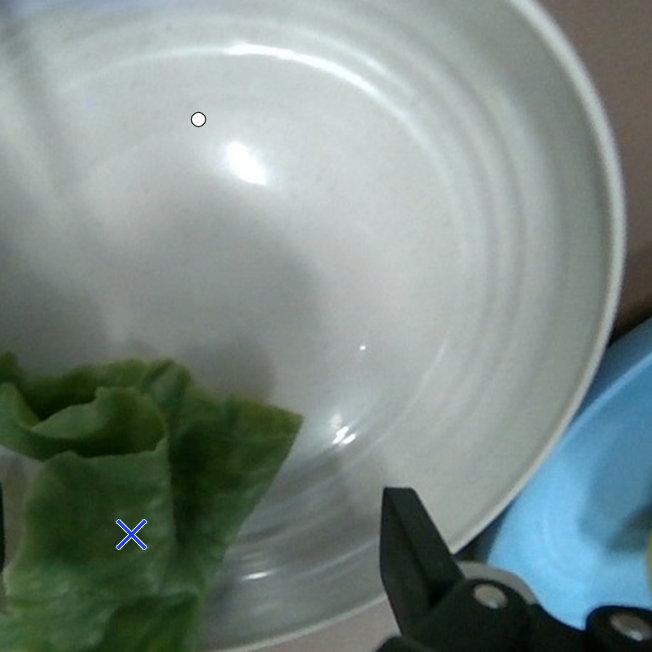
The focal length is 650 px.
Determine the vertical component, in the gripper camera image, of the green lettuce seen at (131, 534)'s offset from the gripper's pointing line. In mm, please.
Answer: 3 millimetres down
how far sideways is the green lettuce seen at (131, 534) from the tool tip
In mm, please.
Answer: 15 millimetres to the left
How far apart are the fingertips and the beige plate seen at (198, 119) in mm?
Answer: 99 millimetres
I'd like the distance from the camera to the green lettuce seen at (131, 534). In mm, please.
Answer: 161 millimetres
